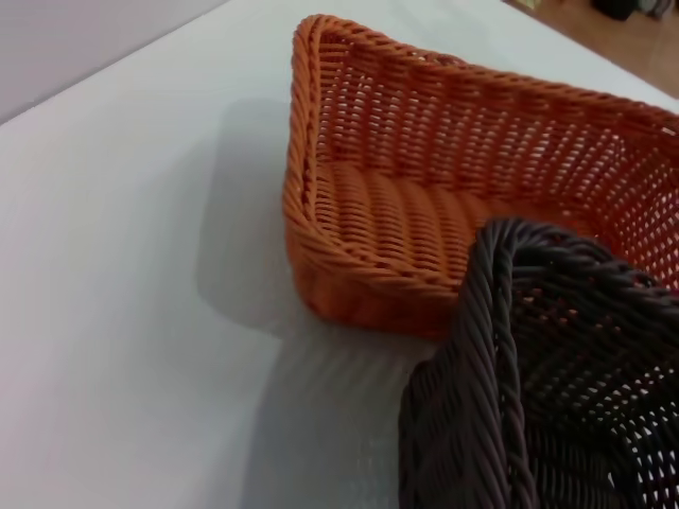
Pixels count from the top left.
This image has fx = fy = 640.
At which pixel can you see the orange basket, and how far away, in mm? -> (403, 203), 450 mm
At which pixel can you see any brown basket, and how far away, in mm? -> (530, 371), 355 mm
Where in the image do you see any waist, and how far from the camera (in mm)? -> I don't see the waist anywhere in the frame.
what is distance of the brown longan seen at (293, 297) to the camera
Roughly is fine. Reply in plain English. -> I don't see a brown longan.
